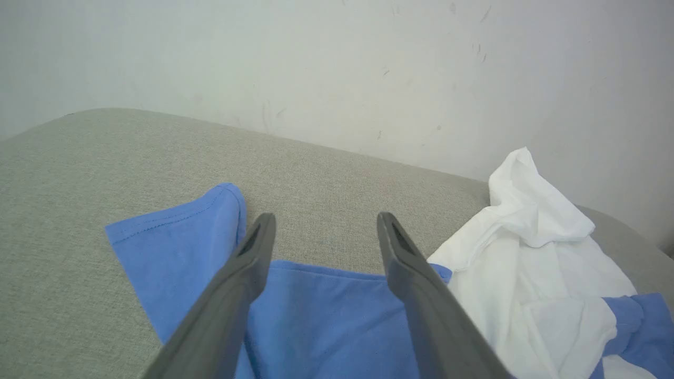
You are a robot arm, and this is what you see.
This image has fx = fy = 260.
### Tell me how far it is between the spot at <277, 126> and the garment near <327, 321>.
Close to 50.8 centimeters.

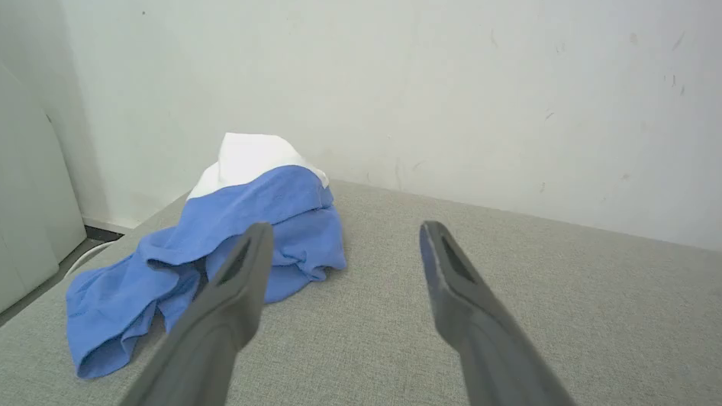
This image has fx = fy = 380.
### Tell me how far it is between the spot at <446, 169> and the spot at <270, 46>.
Close to 39.4 centimeters.

